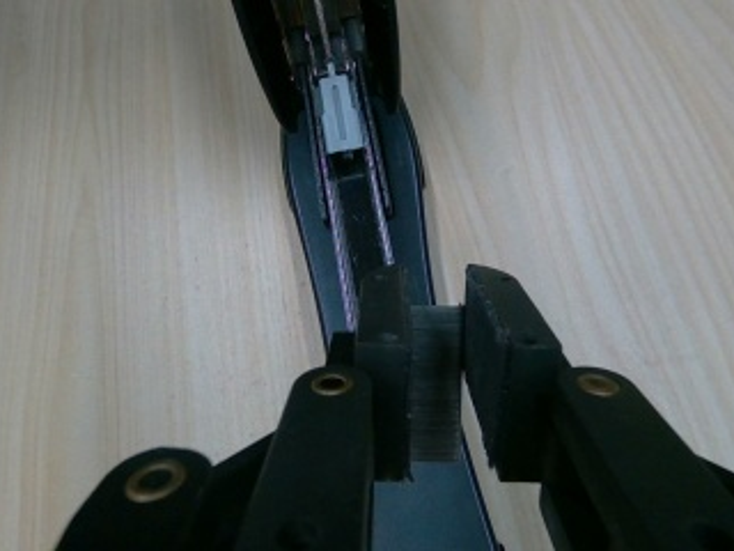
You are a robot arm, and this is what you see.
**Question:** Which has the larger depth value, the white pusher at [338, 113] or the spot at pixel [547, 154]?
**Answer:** spot at pixel [547, 154]

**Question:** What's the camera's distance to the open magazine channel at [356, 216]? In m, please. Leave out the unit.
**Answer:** 0.166

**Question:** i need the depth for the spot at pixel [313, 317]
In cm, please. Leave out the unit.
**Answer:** 18.8

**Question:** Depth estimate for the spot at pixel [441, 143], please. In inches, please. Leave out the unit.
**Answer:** 8.1

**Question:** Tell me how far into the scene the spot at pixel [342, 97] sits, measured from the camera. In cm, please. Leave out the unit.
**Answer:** 16.7

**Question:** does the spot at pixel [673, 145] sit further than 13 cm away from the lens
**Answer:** Yes.

